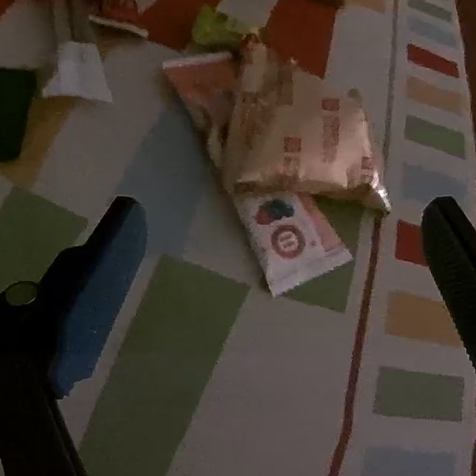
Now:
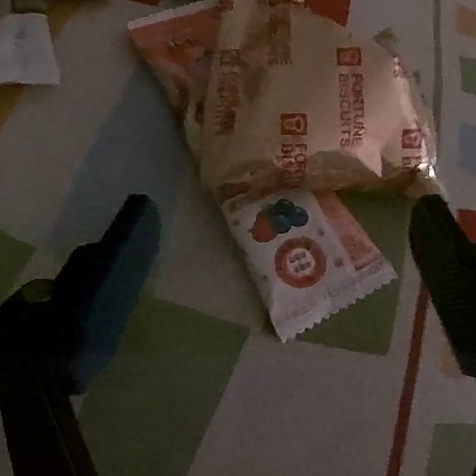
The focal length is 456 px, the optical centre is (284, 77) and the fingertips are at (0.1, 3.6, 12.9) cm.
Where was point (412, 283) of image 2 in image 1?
[362, 265]
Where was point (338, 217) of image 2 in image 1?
[314, 213]
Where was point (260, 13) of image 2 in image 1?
[271, 69]
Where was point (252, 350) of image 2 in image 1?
[251, 302]
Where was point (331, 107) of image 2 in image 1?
[316, 137]
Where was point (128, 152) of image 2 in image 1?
[162, 157]
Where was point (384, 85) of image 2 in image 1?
[352, 126]
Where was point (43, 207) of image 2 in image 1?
[96, 192]
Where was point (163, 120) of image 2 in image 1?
[189, 137]
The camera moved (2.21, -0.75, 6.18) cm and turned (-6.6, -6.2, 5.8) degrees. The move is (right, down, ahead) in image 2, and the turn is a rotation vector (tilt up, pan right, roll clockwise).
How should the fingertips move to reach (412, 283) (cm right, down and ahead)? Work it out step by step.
Same point in image 1: (362, 265)
Lens distortion: noticeable, but triangulation still works here
Without the rotation = (362, 265) rotated by (6.6, 6.2, -5.8) degrees = (426, 199)
Shift in y = 199 - 283 = -84 px
Pixels from centre = 199 - 77 = 122 px
Depth = (focal length · move down - pixels from centre · move ahead) / shift = (456 · (-0.75) - 122 · 6.18) / (-84) = (-342 - 753.96) / (-84) = -1095.96 / (-84) = 13.0 cm
Right of the camera ≈ 4.1 cm
Down from the camera ≈ 6.5 cm
Offset = (right, down, depth) - fingertips = (4.1, 6.5, 13.0) - (0.1, 3.6, 12.9) = (4.0, 2.9, 0.1) cm
Would closing now pinch that exact spot? no
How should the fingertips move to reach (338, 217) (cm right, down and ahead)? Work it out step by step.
Same point in image 1: (314, 213)
Lens distortion: small
Without the rotation = (314, 213) rotated by (6.6, 6.2, -5.8) degrees = (373, 153)
Shift in y = 153 - 217 = -64 px
Pixels from centre = 153 - 77 = 76 px
Depth = (focal length · move down - pixels from centre · move ahead) / shift = (456 · (-0.75) - 76 · 6.18) / (-64) = (-342 - 469.68) / (-64) = -811.68 / (-64) = 12.7 cm
Right of the camera = (x - centre x) · depth / focal length = (338 - 284) · 12.7 / 456 = 1.5 cm
Down from the camera = (y - centre y) · depth / focal length = (217 - 77) · 12.7 / 456 = 3.9 cm
Offset = (right, down, depth) - fingertips = (1.5, 3.9, 12.7) - (0.1, 3.6, 12.9) = (1.4, 0.3, -0.2) cm
Would closing now pinch that exact spot? yes
